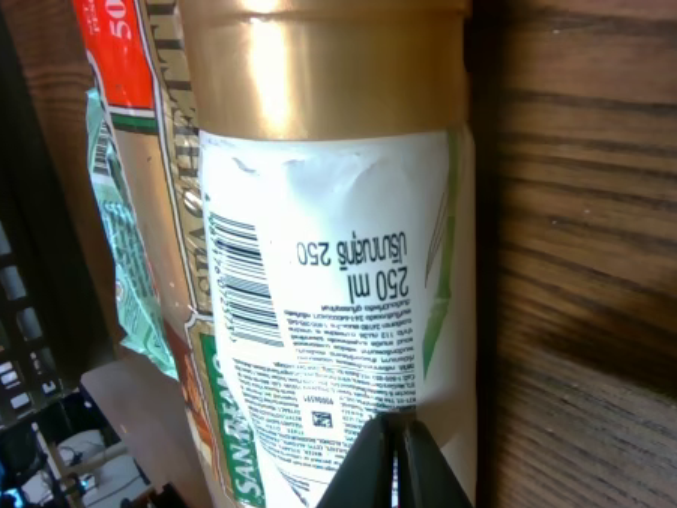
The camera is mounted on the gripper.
need to line the fingers up with the green packet located at x=138, y=308, which way, left or right?
Answer: Left
What forward advance puts the fingertips level with the green packet located at x=138, y=308?
Answer: Approximately 10.3 cm
